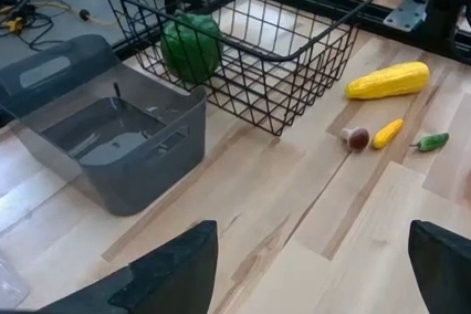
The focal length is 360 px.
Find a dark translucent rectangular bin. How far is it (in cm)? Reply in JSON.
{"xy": [106, 125], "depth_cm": 43.0}
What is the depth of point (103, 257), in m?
0.32
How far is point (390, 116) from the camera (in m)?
0.47
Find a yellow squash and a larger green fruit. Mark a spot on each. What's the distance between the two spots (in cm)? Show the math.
Yellow squash: at (404, 79), depth ≈ 48.3 cm
Larger green fruit: at (189, 48), depth ≈ 44.1 cm
Difference across the image ≈ 28.0 cm
Depth difference = 48.3 - 44.1 = 4.2 cm
Straight-line distance = sqrt(difference across the image^2 + depth difference^2) = sqrt(28.0^2 + 4.2^2) = 28.3 cm
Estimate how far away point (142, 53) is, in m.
0.54
